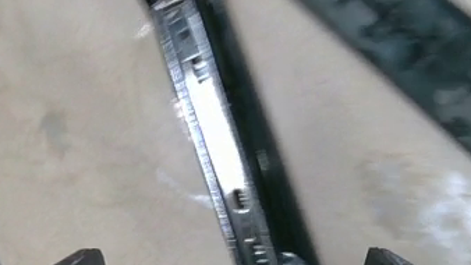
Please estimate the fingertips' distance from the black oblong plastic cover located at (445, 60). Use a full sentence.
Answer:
Distance from the claw tips to the black oblong plastic cover located at (445, 60) is estimated at 131 mm.
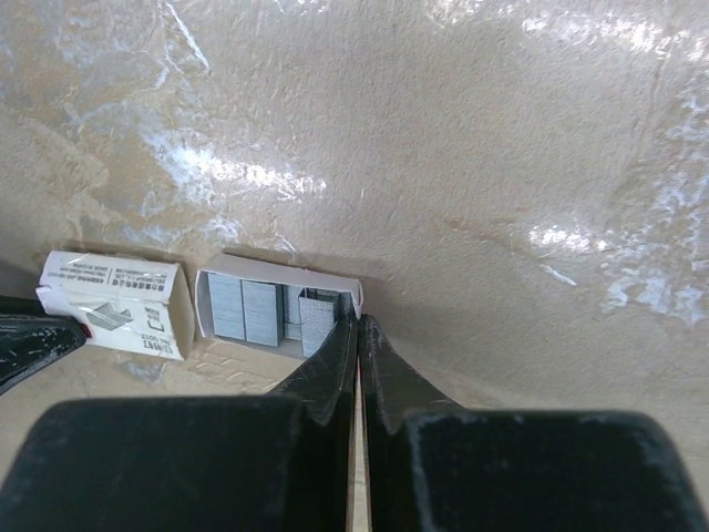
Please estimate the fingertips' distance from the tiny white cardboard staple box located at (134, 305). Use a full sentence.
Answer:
Distance from the claw tips to the tiny white cardboard staple box located at (134, 305) is estimated at 81 mm.
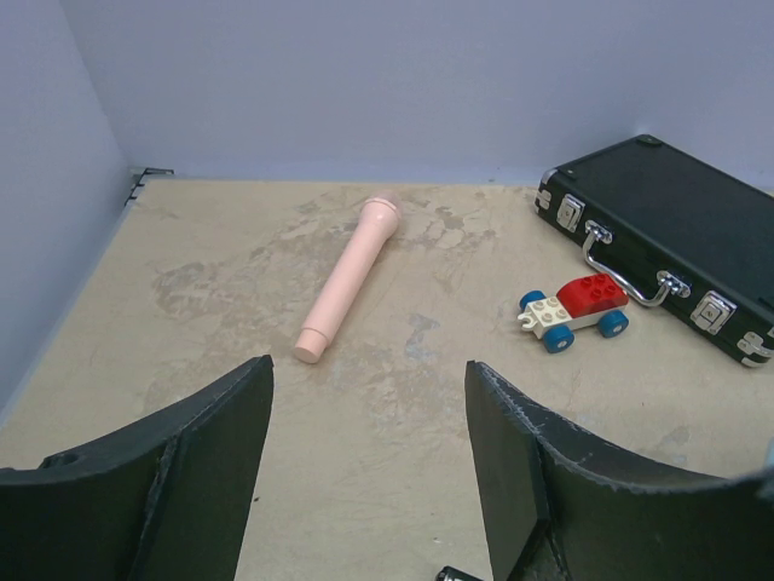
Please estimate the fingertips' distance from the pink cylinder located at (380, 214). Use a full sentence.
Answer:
Distance from the claw tips to the pink cylinder located at (380, 214) is estimated at 393 mm.
